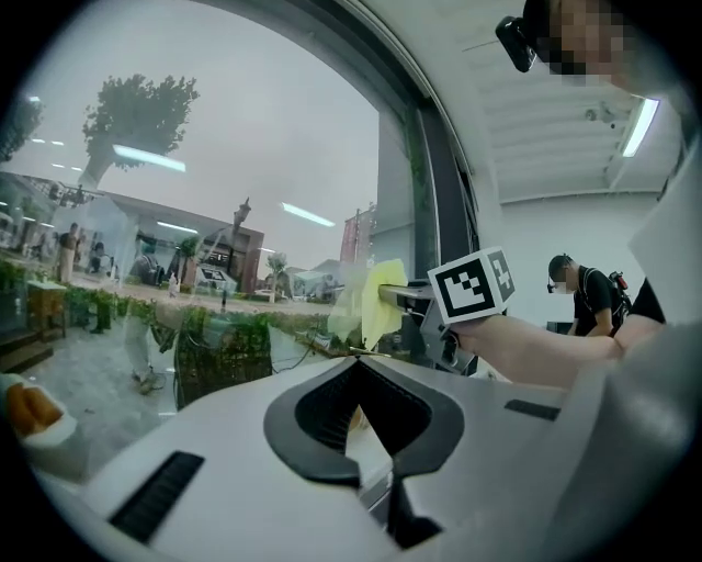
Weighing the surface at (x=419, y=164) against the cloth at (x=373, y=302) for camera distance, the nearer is the cloth at (x=373, y=302).
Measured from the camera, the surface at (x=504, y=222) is 1149mm away.
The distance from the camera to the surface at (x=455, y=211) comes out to 630mm.
